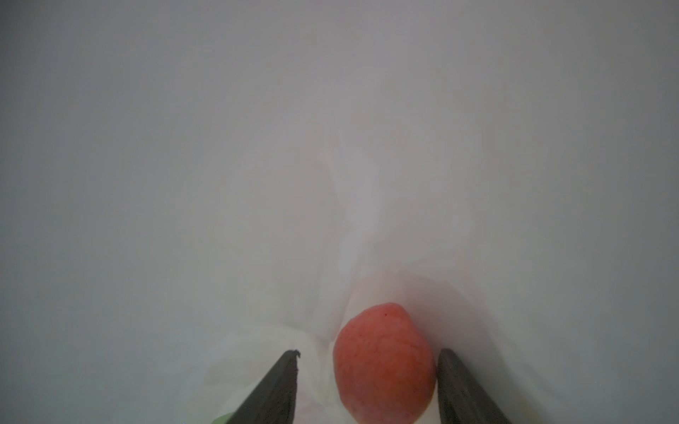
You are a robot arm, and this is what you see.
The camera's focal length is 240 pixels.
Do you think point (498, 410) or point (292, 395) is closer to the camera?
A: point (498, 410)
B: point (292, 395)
A

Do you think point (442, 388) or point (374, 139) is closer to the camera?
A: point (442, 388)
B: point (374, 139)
A

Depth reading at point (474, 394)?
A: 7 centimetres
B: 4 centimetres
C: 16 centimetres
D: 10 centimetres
A

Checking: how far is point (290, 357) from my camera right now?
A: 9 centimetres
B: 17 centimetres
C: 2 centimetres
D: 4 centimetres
A

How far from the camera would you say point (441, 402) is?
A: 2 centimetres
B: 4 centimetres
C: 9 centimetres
C

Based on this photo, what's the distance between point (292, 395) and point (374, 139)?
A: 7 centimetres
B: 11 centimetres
B

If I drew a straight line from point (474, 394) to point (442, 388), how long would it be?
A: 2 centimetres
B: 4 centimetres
A

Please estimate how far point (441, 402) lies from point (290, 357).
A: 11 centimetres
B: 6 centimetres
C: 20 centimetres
B

